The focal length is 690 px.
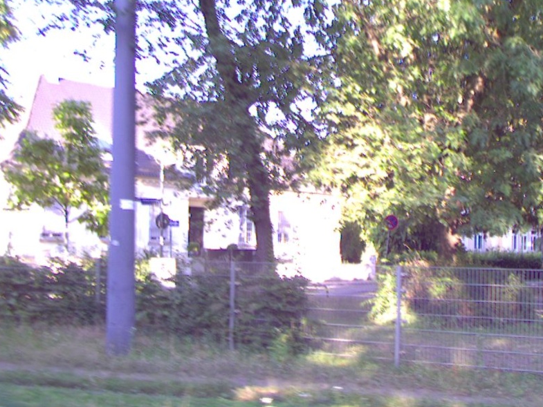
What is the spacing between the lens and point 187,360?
8603 millimetres

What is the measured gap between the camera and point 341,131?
11.0 meters

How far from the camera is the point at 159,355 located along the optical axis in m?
8.78

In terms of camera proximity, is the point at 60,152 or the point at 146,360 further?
the point at 60,152

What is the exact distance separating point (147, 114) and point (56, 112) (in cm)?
1376

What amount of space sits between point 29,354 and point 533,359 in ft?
22.1

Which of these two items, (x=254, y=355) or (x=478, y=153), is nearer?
(x=254, y=355)

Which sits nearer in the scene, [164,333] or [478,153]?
[164,333]

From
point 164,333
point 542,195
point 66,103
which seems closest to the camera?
point 164,333

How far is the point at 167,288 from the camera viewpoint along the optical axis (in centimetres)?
1085

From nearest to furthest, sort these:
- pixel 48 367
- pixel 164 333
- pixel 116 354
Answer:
pixel 48 367 → pixel 116 354 → pixel 164 333

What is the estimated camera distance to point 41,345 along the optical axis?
9.61 m

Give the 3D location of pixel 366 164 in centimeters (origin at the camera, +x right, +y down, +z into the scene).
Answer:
(148, -57, 1057)

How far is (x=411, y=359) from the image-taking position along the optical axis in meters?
9.12

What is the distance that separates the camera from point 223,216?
1497cm

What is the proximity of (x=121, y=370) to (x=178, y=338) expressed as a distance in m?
1.59

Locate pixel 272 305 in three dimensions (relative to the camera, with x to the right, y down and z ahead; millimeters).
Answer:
(30, 1420, 9853)

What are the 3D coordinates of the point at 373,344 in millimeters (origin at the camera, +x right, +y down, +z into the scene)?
(1556, 2065, 10232)

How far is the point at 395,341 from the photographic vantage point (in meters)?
10.5

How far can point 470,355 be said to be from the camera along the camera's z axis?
922 centimetres

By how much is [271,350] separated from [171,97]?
3.56m

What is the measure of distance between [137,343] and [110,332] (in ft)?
1.24

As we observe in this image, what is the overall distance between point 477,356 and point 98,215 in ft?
50.5
